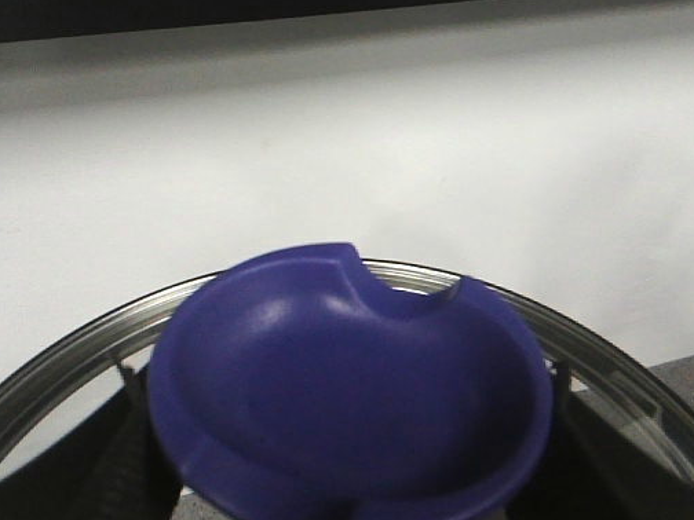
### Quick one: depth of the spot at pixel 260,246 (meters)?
about 0.384 m

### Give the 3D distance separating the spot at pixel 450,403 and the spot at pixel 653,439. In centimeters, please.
about 2.9 cm

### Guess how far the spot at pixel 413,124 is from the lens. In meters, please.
about 0.376 m

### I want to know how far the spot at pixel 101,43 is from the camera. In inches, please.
about 11.9 in

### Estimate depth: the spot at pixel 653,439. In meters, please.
about 0.088 m

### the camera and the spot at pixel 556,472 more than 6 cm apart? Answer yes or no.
yes

